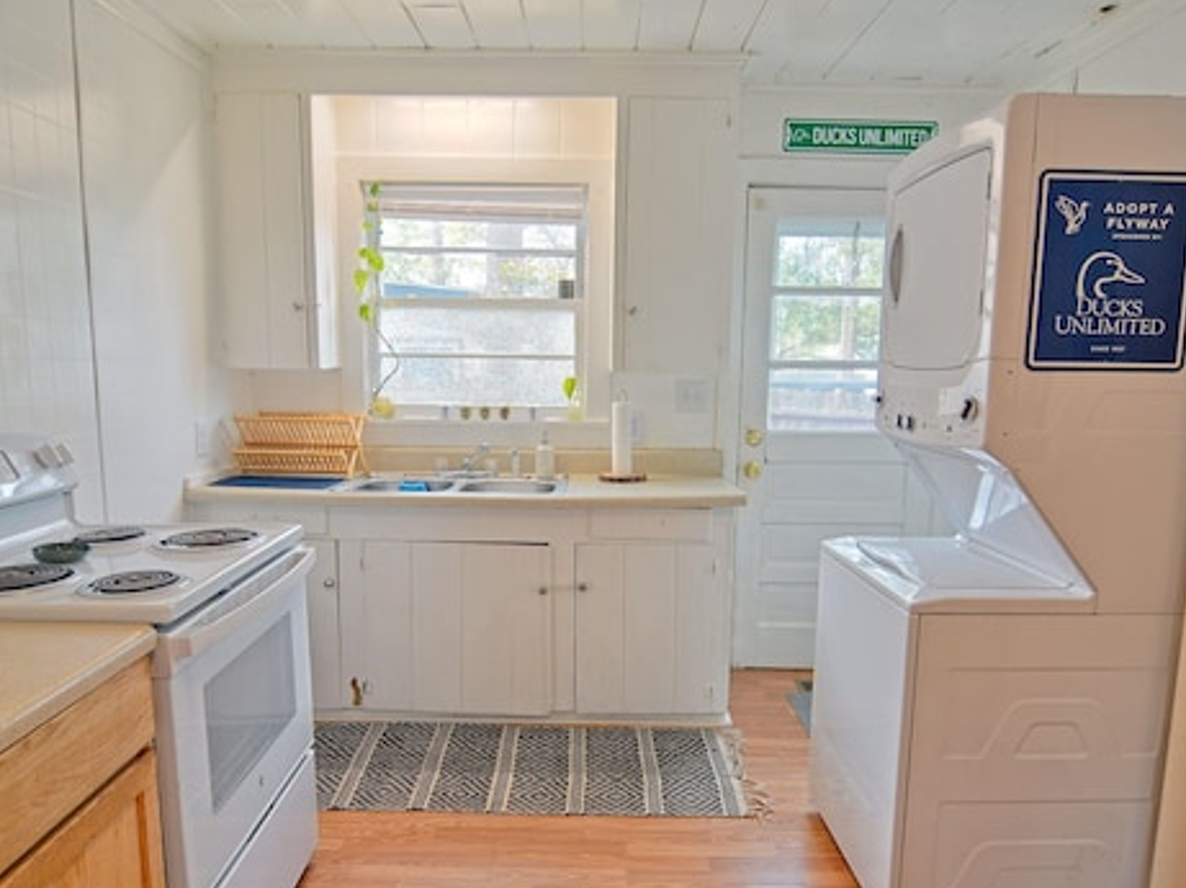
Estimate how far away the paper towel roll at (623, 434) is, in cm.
332.0
